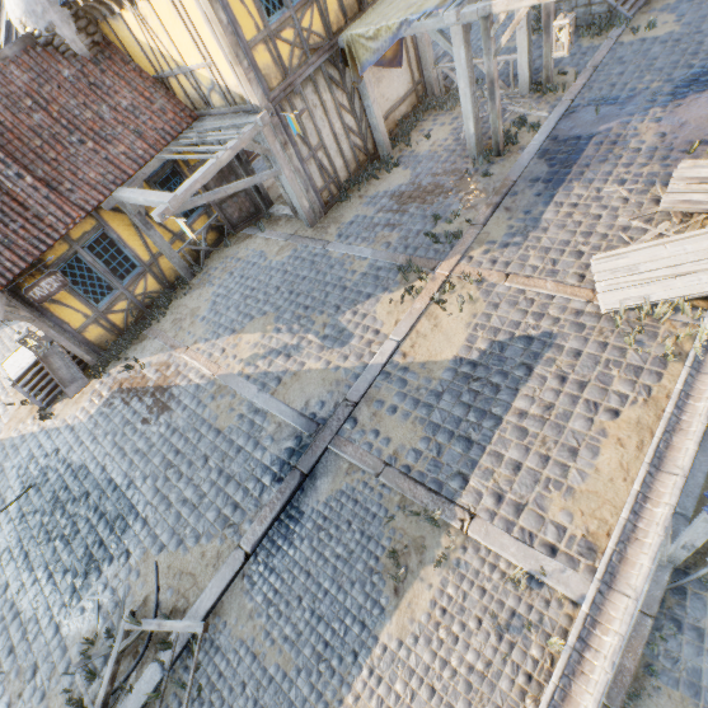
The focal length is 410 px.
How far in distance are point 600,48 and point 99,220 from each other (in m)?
13.4

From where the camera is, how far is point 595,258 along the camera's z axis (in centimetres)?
695

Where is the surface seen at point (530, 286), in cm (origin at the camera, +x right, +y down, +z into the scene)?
(304, -116, 720)

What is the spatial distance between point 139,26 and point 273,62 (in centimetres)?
326

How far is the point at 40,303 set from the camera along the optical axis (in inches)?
353

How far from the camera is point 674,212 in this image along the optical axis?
23.2ft

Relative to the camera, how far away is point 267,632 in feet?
17.5

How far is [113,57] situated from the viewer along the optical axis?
9.94 meters

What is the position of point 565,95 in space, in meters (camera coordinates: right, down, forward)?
(5.09, -6.25, 10.21)

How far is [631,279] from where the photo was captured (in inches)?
254

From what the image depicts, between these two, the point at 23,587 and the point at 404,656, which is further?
the point at 23,587

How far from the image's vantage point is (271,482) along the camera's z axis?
6.67m

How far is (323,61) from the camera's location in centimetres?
956

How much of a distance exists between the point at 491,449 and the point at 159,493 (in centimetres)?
589

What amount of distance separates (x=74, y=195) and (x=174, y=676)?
9704mm

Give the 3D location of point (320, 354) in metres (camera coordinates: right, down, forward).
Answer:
(-0.67, 0.01, 8.03)

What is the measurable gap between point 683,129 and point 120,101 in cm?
1232

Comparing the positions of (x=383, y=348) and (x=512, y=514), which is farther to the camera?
(x=383, y=348)

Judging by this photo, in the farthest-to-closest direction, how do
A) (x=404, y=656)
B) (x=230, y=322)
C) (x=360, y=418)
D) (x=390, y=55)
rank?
1. (x=390, y=55)
2. (x=230, y=322)
3. (x=360, y=418)
4. (x=404, y=656)

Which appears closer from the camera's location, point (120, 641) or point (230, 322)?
point (120, 641)

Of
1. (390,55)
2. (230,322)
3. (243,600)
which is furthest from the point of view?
(390,55)

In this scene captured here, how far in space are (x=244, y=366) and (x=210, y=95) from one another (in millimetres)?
6434

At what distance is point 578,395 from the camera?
579 cm
